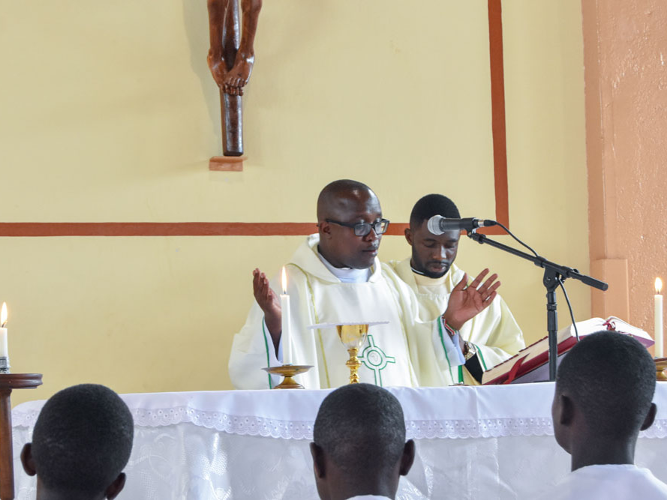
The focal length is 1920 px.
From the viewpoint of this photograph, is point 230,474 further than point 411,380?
No

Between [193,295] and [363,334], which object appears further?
[193,295]

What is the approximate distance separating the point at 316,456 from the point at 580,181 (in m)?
7.21

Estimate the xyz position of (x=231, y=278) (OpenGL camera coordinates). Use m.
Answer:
(-0.55, -0.15, -10.25)

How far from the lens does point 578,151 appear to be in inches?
442

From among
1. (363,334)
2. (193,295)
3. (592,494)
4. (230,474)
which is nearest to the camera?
(592,494)

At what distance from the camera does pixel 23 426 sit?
6.05 m

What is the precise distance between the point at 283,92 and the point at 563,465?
4.94m

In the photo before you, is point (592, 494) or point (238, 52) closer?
point (592, 494)

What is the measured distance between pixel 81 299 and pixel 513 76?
2.98 meters

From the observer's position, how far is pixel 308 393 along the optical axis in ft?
19.5

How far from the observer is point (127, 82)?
10.2m

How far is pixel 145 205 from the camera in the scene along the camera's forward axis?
10.1m

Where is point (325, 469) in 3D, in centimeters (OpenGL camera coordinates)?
(-2, -48, -417)

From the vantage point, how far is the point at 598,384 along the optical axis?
442cm

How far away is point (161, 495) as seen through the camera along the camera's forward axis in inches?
227

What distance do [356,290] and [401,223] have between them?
63.7 inches

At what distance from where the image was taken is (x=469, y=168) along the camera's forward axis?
11.0 meters

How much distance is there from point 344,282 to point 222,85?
4.81ft

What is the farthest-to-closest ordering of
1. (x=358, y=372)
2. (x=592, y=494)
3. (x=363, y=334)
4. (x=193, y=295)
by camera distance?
1. (x=193, y=295)
2. (x=358, y=372)
3. (x=363, y=334)
4. (x=592, y=494)

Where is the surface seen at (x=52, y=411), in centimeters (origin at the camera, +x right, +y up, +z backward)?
(-61, -35, -416)

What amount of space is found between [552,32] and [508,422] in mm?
5636

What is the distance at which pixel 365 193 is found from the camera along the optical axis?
8968 mm
